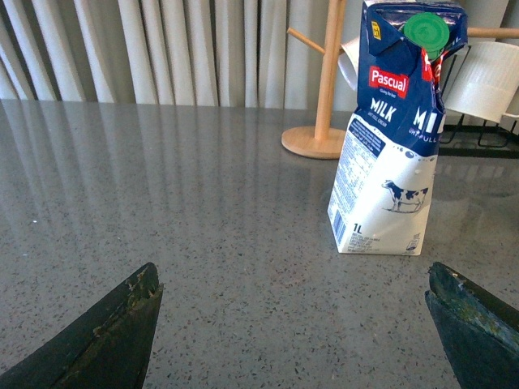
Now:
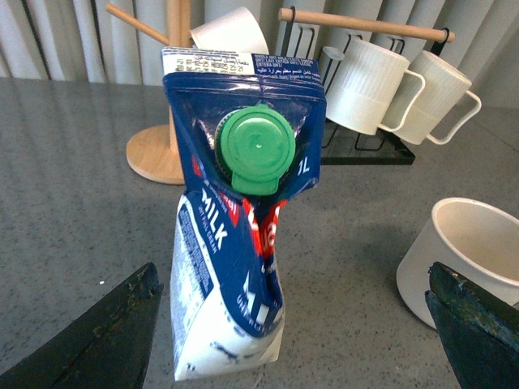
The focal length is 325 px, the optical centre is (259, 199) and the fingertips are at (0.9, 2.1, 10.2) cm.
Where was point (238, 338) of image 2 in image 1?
[408, 161]
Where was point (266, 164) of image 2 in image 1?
[431, 41]
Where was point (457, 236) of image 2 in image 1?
out of view
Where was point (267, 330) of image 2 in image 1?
[432, 141]
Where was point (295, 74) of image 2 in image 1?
[444, 4]
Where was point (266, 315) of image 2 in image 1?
[434, 122]
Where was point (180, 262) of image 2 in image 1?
[351, 155]
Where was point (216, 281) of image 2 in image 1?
[387, 140]
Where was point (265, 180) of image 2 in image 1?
[430, 51]
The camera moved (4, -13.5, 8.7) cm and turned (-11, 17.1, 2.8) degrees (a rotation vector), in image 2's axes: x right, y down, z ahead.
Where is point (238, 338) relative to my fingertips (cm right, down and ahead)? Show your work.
In image 1: (408, 161)
Lens distortion: small
Without the rotation = (408, 161) rotated by (11, -17.1, -2.8) degrees = (302, 96)
Disparity in y = 96 - 338 = -242 px
Pixels from centre = 96 - 199 = -103 px
Depth = (focal length × move down - pixels from centre × move ahead) / disparity = (325 × (-13.5) - (-103) × 8.7) / (-242) = (-4387.5 - (-896.1)) / (-242) = -3491.4 / (-242) = 14.4 cm
Right of the camera = (x - centre x) × depth / focal length = (238 - 259) × 14.4 / 325 = -0.9 cm
Down from the camera = (y - centre y) × depth / focal length = (338 - 199) × 14.4 / 325 = 6.2 cm
From the fingertips = (right, down, depth) - fingertips = (-0.9, 6.2, 14.4) - (0.9, 2.1, 10.2) = (-1.8, 4.1, 4.2) cm
Between the fingers? no
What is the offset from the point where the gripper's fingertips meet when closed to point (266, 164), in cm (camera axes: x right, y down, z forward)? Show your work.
In image 1: (431, 41)
Lens distortion: small
Without the rotation = (431, 41) rotated by (11, -17.1, -2.8) degrees = (324, -29)
Disparity in y = -29 - 164 = -193 px
Pixels from centre = -29 - 199 = -228 px
Depth = (focal length × move down - pixels from centre × move ahead) / disparity = (325 × (-13.5) - (-228) × 8.7) / (-193) = (-4387.5 - (-1983.6)) / (-193) = -2403.9 / (-193) = 12.5 cm
Right of the camera = (x - centre x) × depth / focal length = (266 - 259) × 12.5 / 325 = 0.3 cm
Down from the camera = (y - centre y) × depth / focal length = (164 - 199) × 12.5 / 325 = -1.3 cm
From the fingertips = (right, down, depth) - fingertips = (0.3, -1.3, 12.5) - (0.9, 2.1, 10.2) = (-0.6, -3.4, 2.3) cm
Between the fingers? no
